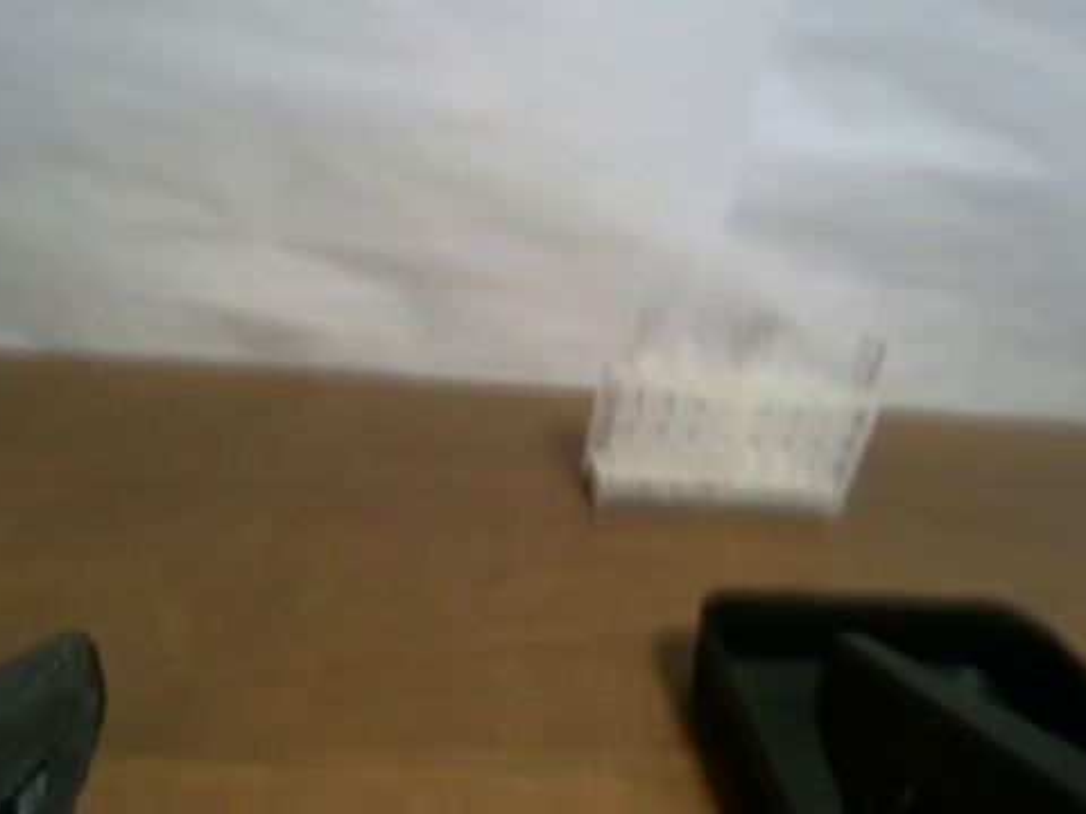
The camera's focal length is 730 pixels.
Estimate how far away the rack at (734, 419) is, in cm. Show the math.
Physical size ≈ 18.4 cm
Edge pixels: (593, 402), (872, 427)
Size in the image = √((872 - 593)² + (427 - 402)²) = 280 px
Depth = focal length × physical size / size in the image = 730 × 18.4 / 280 = 48.0 cm
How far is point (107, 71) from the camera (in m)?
0.53
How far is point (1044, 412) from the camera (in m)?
0.73
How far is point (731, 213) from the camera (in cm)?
60.7
